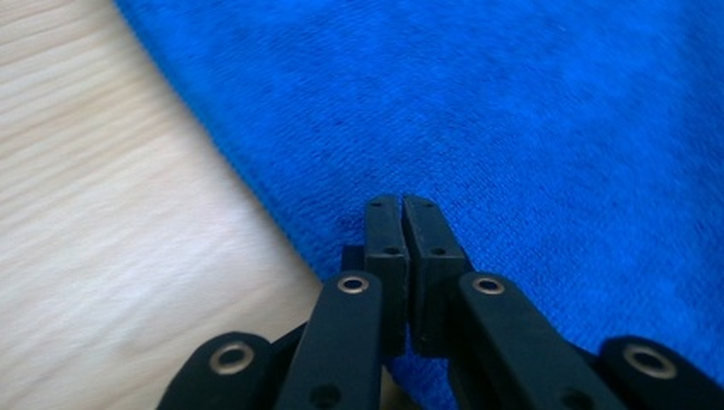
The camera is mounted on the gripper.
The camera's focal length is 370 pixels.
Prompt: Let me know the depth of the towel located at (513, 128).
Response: 16.9 cm.

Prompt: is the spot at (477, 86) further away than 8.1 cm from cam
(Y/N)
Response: Y

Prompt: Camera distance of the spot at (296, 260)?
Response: 12.3 cm, roughly.

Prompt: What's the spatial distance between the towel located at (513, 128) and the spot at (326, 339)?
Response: Straight line: 14.6 cm.

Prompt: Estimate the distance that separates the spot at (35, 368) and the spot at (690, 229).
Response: Just about 24.4 cm.

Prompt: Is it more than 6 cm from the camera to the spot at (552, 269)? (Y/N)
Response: Y

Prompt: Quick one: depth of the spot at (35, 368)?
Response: I'd say 10.9 cm.

